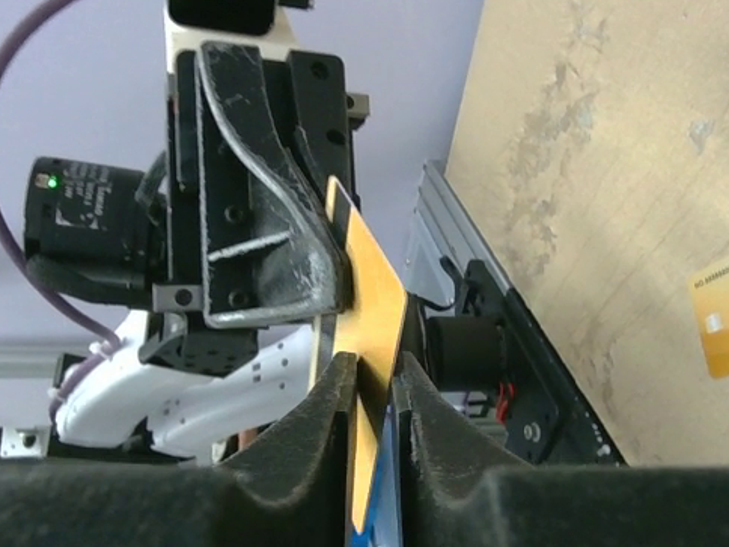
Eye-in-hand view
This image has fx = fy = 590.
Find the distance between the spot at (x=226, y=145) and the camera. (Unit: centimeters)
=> 20.6cm
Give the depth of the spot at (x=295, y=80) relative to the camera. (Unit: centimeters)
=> 21.4cm
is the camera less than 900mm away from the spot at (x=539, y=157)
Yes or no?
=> yes
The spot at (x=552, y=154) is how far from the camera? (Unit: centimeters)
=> 43.9cm
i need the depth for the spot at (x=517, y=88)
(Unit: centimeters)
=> 49.6cm
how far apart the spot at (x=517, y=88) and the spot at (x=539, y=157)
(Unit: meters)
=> 0.076m
